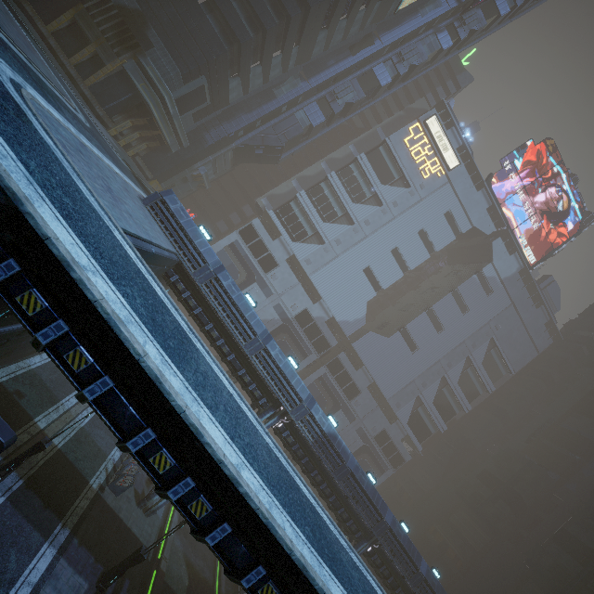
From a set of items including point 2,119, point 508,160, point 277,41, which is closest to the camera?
point 2,119

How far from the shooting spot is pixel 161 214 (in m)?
19.2

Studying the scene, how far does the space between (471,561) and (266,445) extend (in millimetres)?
52590

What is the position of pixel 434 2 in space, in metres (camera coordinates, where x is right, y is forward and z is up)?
(19.14, 41.25, 40.93)

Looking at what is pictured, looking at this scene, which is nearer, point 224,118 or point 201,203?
point 224,118

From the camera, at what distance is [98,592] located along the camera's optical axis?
14.8 metres

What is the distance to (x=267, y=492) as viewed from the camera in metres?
6.93

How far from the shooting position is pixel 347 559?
9.95 meters

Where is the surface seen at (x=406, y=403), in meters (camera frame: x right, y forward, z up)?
(19.44, 52.50, -18.79)

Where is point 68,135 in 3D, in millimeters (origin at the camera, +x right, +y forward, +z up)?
(-8672, 11258, 6139)

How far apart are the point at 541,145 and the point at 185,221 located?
67564 millimetres

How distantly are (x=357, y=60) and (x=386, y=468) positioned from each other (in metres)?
63.6

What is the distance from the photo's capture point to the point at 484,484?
47.3m

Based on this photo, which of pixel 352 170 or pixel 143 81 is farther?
pixel 352 170

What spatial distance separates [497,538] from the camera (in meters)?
42.6

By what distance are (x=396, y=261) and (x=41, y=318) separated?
5093 centimetres

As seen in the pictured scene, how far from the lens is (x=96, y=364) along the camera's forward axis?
229 inches

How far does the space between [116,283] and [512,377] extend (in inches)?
2978

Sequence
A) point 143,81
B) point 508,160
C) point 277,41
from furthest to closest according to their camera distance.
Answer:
point 508,160, point 277,41, point 143,81

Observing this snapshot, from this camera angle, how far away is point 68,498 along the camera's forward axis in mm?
16328

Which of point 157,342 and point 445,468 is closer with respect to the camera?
point 157,342

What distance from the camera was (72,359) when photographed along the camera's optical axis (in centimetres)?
572

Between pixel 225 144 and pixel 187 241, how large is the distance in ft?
79.7
